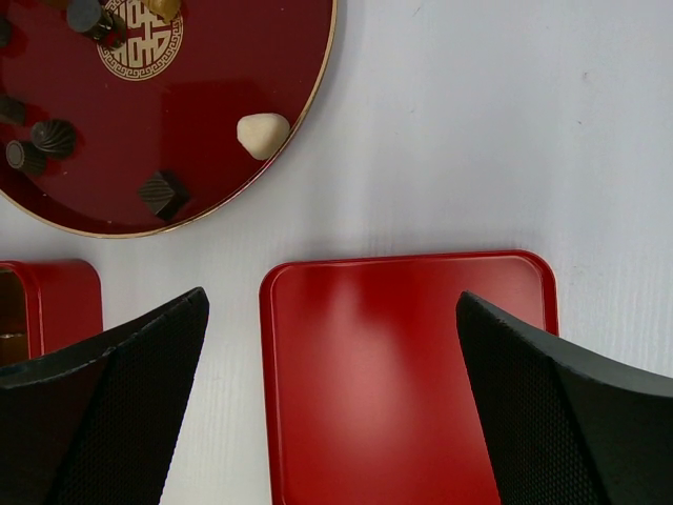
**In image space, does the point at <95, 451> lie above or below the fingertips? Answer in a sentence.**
The point at <95, 451> appears below the fingertips in the image.

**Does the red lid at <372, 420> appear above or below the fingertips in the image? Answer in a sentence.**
The red lid at <372, 420> appears below the fingertips in the image.

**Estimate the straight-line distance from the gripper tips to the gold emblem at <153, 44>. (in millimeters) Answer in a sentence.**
Measured from the fingertips, the gold emblem at <153, 44> is 256mm away.

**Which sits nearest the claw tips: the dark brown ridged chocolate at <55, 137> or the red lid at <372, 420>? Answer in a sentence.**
Considering the dark brown ridged chocolate at <55, 137> and the red lid at <372, 420>, the one nearest the gripper tips turns out to be the red lid.

